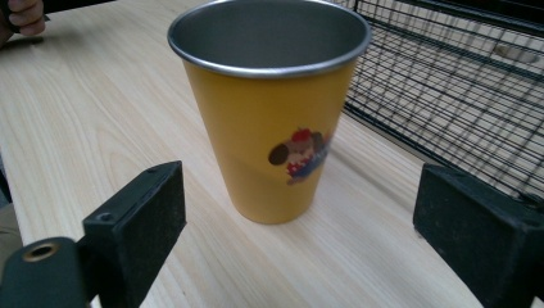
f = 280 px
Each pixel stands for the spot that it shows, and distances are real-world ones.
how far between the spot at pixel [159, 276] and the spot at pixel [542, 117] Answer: approx. 0.339 m
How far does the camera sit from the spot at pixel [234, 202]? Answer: approx. 0.180 m
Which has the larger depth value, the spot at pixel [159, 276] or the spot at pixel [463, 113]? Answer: the spot at pixel [463, 113]
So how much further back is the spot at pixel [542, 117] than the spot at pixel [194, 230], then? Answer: approx. 0.077 m
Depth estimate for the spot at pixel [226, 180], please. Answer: approx. 0.164 m
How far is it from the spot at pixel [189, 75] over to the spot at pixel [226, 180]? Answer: approx. 0.071 m
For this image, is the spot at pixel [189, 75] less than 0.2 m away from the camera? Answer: yes
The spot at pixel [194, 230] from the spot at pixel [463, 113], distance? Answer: approx. 0.254 m
